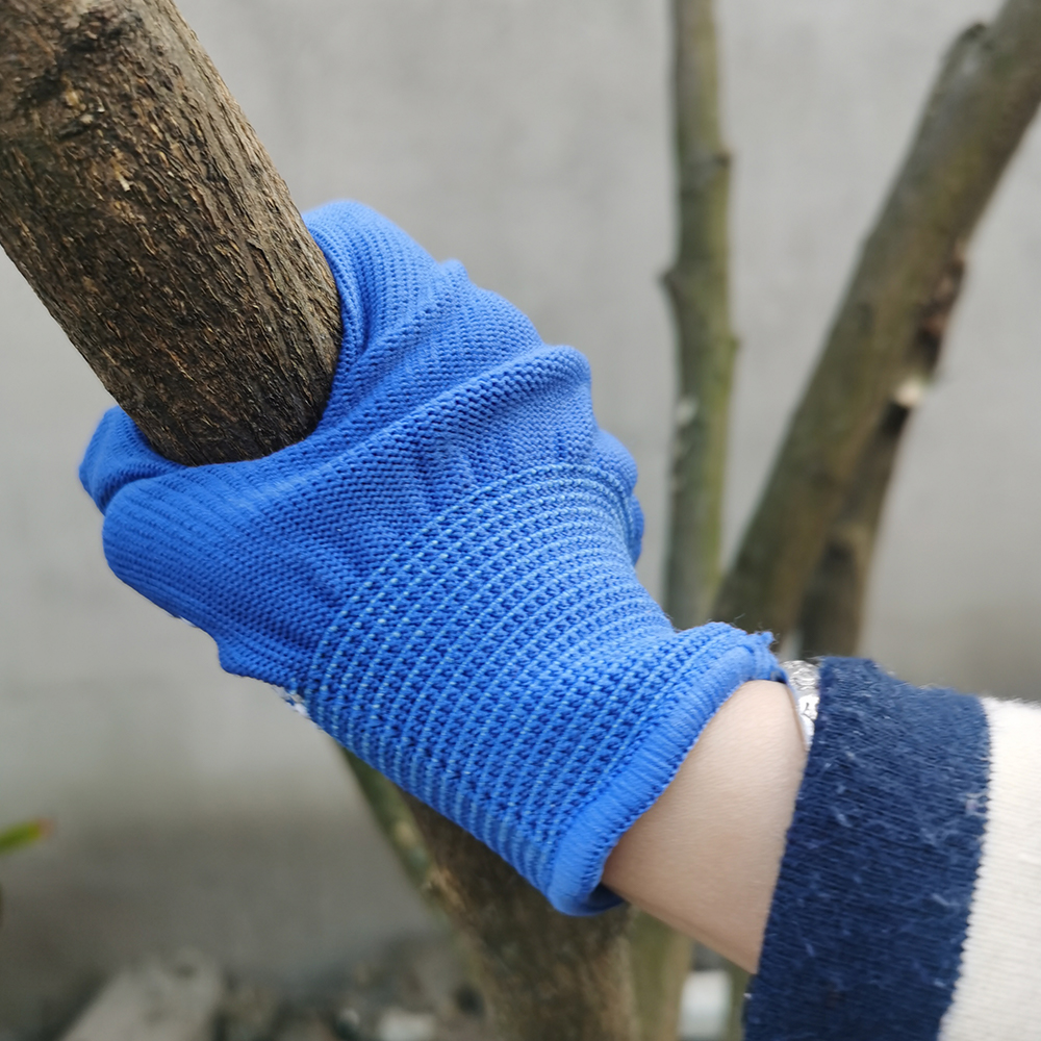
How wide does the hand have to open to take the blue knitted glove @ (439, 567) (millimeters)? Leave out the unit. 99
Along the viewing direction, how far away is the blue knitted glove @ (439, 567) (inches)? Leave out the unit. 12.9
